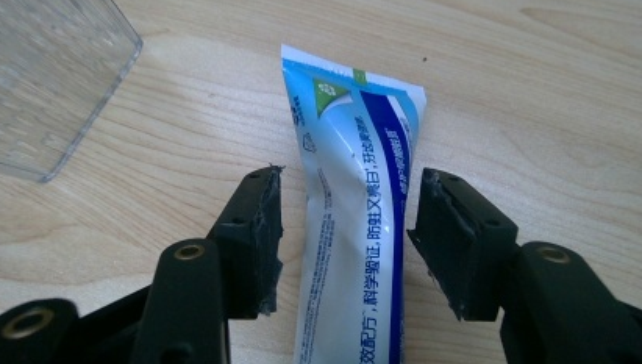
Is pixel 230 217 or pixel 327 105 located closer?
pixel 230 217

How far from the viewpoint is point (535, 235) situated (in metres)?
0.128

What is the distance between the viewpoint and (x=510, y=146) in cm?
13.7

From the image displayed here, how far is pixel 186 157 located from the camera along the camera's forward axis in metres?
0.144

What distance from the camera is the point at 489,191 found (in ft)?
0.437

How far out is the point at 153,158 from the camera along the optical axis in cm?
14.5

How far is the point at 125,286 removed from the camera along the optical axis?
0.131 meters

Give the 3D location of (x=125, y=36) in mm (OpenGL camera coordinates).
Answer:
(-85, 63, -147)

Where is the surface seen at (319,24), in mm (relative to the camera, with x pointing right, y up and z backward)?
(-1, 73, -157)

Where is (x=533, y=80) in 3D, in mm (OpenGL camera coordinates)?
(91, 44, -144)

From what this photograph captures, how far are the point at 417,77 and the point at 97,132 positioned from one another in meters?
0.143

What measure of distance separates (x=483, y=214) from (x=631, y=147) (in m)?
0.111

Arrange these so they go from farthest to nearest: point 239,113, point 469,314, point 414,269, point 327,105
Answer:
point 239,113, point 414,269, point 327,105, point 469,314

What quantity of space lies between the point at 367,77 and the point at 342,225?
57 mm

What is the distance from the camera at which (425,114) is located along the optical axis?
5.63 inches

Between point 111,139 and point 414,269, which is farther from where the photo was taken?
point 111,139

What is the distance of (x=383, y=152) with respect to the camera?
9.6 centimetres

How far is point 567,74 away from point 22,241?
0.783ft

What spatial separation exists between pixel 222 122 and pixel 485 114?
0.111 m

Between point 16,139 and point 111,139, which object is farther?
point 111,139

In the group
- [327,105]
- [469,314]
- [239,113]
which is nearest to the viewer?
[469,314]

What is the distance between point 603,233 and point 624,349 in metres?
0.105

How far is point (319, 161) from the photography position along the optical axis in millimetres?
107
